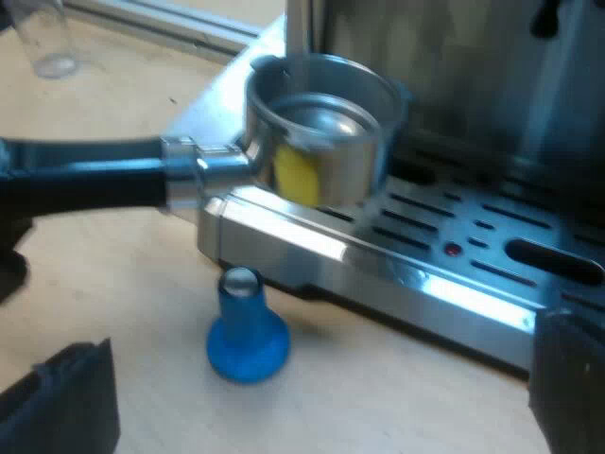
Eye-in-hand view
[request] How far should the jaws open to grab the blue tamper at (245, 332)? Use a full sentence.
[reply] Width-wise, the blue tamper at (245, 332) comes in at 4.7 centimeters.
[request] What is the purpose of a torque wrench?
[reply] A torque wrench is used to tighten a fastener to a specified torque.
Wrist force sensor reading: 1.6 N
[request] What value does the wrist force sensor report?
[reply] The wrist force sensor reports 1.6 N.
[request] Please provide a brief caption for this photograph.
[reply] Robot gripper near an espresso machine
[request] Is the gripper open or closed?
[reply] The gripper is open.
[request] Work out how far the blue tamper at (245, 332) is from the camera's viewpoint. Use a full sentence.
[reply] The range from the camera to the blue tamper at (245, 332) is 32.2 centimeters.
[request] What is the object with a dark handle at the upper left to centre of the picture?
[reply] A metal portafilter
